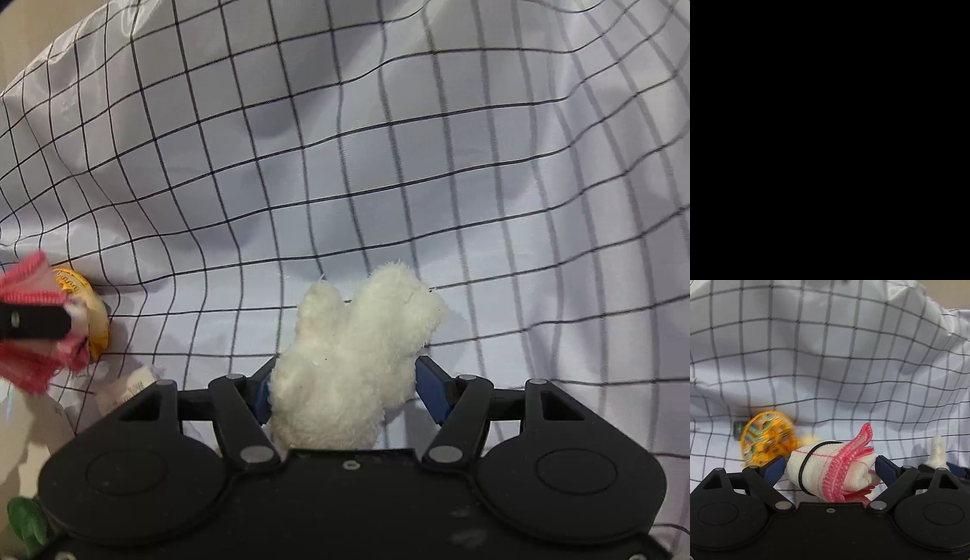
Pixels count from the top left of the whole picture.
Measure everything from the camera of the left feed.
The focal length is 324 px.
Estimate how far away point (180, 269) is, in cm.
24.4
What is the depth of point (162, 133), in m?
0.174
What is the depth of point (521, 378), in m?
0.184
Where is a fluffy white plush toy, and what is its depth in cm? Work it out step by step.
Position in the image: (362, 327)
Edges: (292, 338), (414, 387)
Size in pixels = sqrt((414 - 292)**2 + (387 - 338)**2) = 131 px
Real size ~ 5.1 cm
Distance from the camera = focal length * real size / size in pixels = 324 * 5.1 / 131 = 12.6 cm
